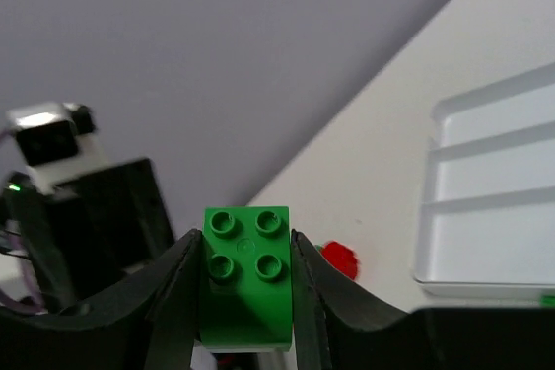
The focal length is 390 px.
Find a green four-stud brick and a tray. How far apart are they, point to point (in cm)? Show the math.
Green four-stud brick: pixel (244, 268), depth ≈ 13.1 cm
Tray: pixel (501, 189), depth ≈ 45.2 cm
Difference across the image ≈ 28.7 cm
Depth difference = 45.2 − 13.1 = 32.1 cm
Distance = √(difference across the image² + depth difference²) = √(28.7² + 32.1²) = 43.1 cm
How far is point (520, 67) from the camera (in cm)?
51.1
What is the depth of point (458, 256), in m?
0.455
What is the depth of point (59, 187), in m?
0.306
